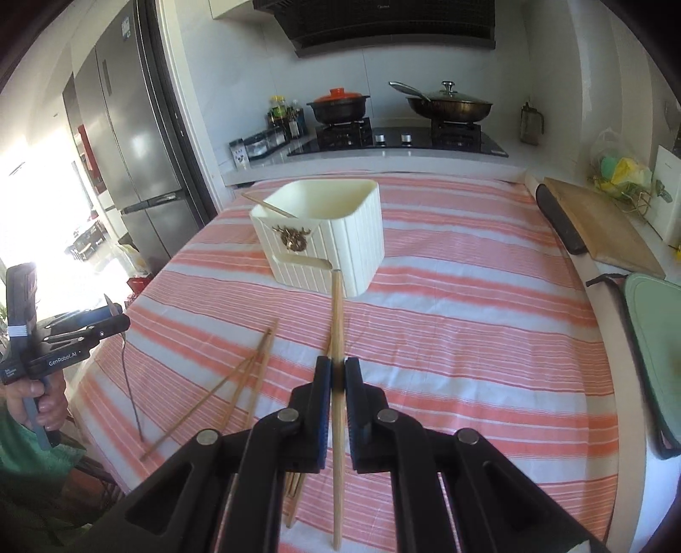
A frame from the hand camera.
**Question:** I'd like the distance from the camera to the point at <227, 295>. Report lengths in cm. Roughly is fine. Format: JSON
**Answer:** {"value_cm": 42}

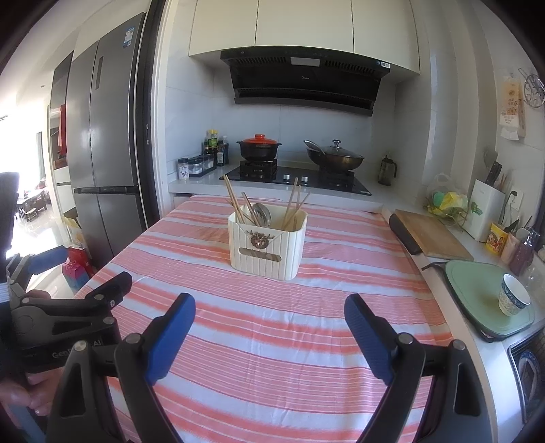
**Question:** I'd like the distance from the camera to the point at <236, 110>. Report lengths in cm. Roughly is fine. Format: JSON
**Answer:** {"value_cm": 124}

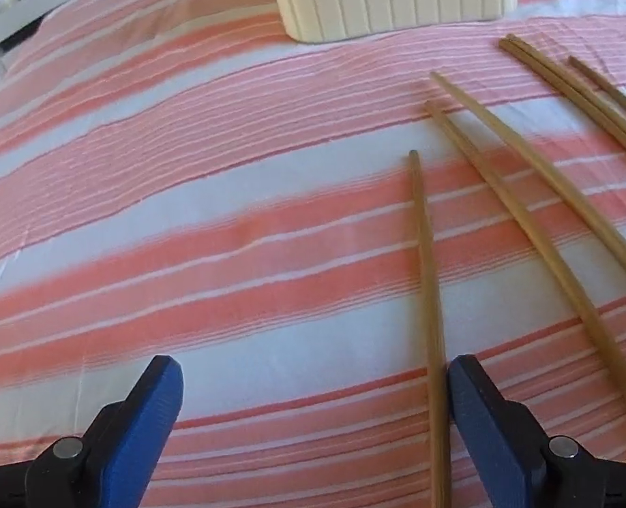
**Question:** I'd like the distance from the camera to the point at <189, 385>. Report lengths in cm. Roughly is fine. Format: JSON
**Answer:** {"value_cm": 13}

